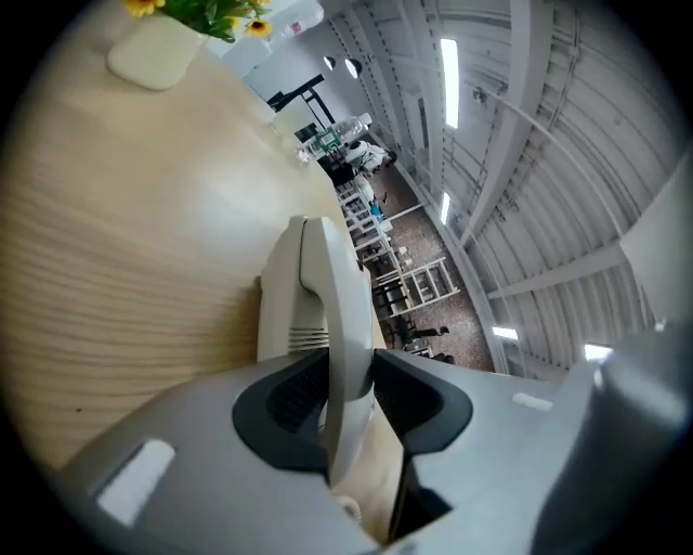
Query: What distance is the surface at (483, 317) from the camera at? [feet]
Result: 11.6 feet
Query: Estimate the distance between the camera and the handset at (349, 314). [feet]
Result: 0.3 feet
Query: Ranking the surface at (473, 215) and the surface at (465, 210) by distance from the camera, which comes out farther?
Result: the surface at (465, 210)
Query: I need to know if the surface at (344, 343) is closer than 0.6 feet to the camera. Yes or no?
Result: yes
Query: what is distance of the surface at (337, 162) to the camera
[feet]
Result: 7.9 feet
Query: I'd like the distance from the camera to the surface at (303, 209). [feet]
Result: 1.0 feet
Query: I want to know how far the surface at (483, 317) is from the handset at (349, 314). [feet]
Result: 16.8 feet
